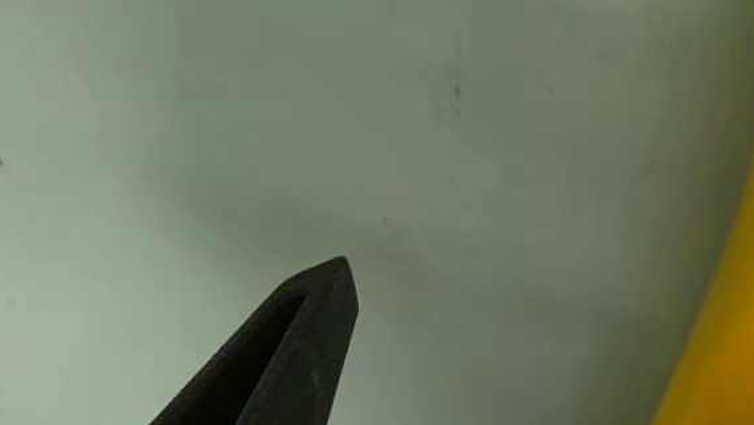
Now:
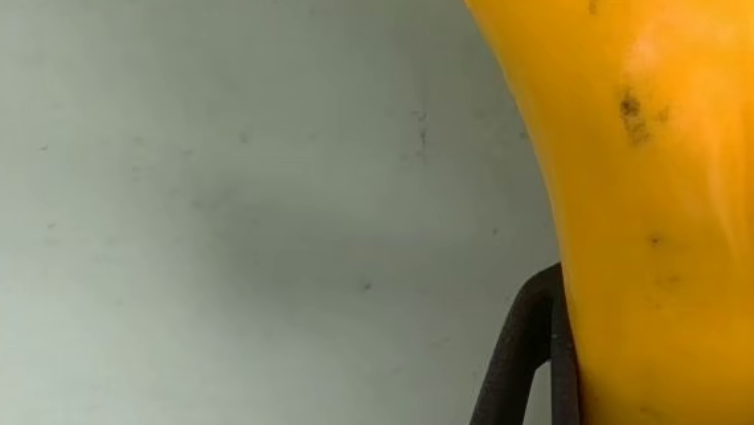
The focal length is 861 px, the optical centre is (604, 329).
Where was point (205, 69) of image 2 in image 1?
[254, 24]
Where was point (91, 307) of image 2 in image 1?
[135, 252]
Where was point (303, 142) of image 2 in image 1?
[344, 95]
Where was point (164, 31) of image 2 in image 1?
out of view
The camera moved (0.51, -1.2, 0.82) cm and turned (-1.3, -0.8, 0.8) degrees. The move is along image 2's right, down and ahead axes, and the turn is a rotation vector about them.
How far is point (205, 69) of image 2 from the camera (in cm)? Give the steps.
In image 1: (254, 24)
Lens distortion: small
With the camera's turn undone = (254, 24) rotated by (1.3, 0.8, -0.8) degrees = (261, 8)
Parallax in y = 8 - 69 = -61 px
Pixels from centre = 8 - 329 = -321 px
Depth = (focal length * move down - pixels from centre * move ahead) / parallax = (861 * (-1.2) - (-321) * 0.82) / (-61) = (-1033.2 - (-263.22)) / (-61) = -769.98 / (-61) = 12.6 cm
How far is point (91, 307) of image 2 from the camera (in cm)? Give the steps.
In image 1: (135, 252)
Lens distortion: small
With the camera's turn undone = (135, 252) rotated by (1.3, 0.8, -0.8) degrees = (148, 239)
Parallax in y = 239 - 307 = -68 px
Pixels from centre = 239 - 329 = -90 px
Depth = (focal length * move down - pixels from centre * move ahead) / parallax = (861 * (-1.2) - (-90) * 0.82) / (-68) = (-1033.2 - (-73.8)) / (-68) = -959.4 / (-68) = 14.1 cm
